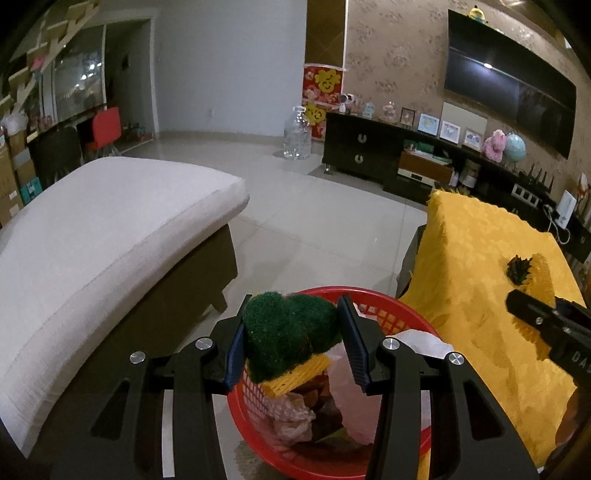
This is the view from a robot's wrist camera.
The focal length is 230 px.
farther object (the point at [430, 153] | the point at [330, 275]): The point at [430, 153]
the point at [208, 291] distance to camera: 0.489m
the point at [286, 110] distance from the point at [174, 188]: 1.804m
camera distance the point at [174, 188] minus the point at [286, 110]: -1.422m
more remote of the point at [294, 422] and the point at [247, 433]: The point at [294, 422]
